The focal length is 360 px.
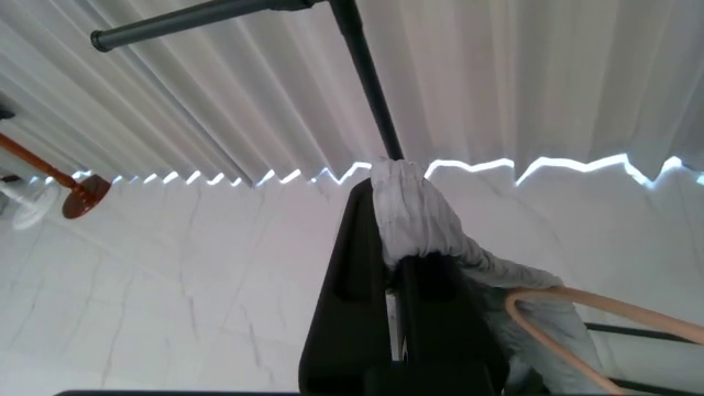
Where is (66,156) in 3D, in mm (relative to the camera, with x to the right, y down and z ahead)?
(-1881, -286, 2311)

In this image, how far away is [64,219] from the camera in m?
2.368

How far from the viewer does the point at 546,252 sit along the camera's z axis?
1.226 meters

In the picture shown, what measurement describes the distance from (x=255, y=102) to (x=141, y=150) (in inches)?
38.53

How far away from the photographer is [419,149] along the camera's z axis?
1491mm

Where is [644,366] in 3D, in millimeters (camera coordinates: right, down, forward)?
(791, 453, 965)

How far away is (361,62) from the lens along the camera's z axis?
0.403 meters

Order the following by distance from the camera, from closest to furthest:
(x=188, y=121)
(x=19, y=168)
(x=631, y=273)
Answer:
(x=631, y=273)
(x=188, y=121)
(x=19, y=168)

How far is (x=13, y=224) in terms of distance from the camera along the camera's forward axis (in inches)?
100.47

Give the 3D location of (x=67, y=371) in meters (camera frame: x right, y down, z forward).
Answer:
(-1.330, 0.799, 1.643)

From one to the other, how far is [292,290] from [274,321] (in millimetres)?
139

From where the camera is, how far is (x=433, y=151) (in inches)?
60.11

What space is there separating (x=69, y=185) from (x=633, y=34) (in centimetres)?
312.3

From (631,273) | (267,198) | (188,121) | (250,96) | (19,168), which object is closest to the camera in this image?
(631,273)

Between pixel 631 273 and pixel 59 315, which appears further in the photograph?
pixel 59 315

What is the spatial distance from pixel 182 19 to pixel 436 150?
49.93 inches

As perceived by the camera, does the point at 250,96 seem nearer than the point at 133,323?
Yes

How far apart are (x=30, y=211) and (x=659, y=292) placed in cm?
360.4

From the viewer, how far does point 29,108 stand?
6.217ft

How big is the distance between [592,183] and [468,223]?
46.4cm

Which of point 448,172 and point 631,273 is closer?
point 631,273

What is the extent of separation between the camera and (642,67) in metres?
0.999

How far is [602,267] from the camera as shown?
113.9cm
